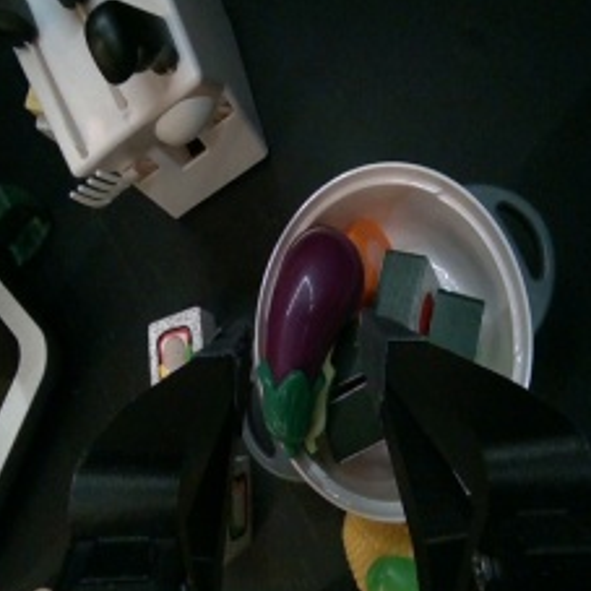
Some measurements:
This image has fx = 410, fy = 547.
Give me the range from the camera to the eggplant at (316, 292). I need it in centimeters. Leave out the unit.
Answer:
17.1
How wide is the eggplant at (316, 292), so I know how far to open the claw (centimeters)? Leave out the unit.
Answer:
2.9
